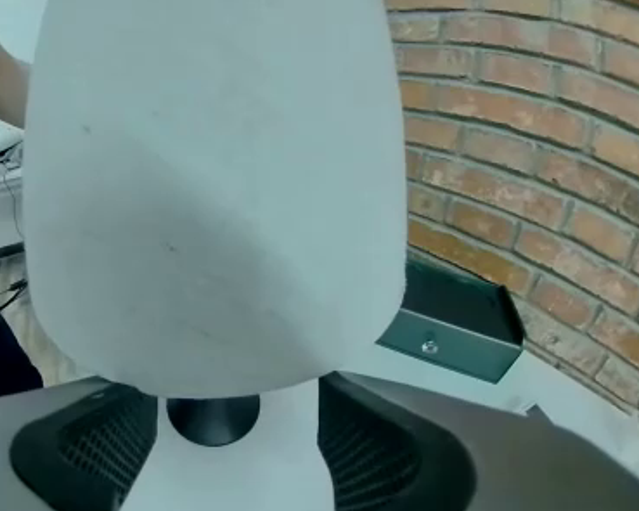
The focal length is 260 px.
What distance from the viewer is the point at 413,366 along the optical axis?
358 millimetres

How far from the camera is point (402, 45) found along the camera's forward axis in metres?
0.405

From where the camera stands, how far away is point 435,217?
0.482m

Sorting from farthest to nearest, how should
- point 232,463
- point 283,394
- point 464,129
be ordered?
point 464,129, point 283,394, point 232,463

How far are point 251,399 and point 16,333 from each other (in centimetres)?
163.9

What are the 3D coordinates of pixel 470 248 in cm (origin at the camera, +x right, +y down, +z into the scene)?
(26.4, -1.0, 45.9)

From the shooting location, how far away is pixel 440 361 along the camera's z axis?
1.174 feet

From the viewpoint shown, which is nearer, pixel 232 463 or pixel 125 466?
pixel 125 466

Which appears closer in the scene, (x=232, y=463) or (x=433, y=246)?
(x=232, y=463)

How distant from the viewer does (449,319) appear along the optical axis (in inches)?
13.64

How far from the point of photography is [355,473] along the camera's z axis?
7.1cm

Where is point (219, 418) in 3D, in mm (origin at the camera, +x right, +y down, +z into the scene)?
(-93, 170, 233)

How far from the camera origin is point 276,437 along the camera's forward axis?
0.240 metres

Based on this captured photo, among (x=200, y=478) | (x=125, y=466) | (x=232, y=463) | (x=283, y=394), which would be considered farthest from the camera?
(x=283, y=394)

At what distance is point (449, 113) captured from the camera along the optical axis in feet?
1.345

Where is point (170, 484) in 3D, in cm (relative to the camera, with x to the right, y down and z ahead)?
(-11.6, 21.1, 16.8)

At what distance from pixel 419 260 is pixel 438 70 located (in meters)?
0.337

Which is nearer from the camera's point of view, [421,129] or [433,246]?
[421,129]

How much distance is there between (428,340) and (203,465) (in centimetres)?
30.3

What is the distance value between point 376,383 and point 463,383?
0.348 metres

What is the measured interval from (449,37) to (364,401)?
52.9 cm

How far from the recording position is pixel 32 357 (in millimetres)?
747

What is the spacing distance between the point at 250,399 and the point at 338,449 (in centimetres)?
22.6
